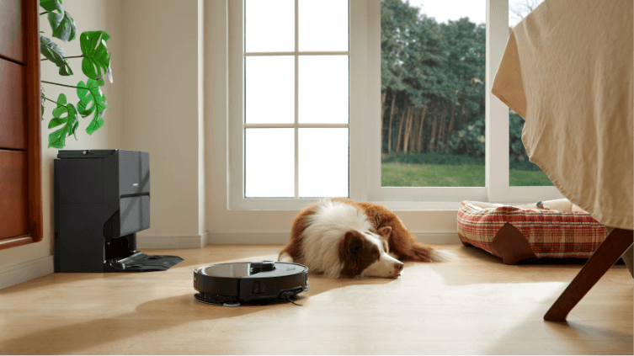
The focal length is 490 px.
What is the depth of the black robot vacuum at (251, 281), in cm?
150.9
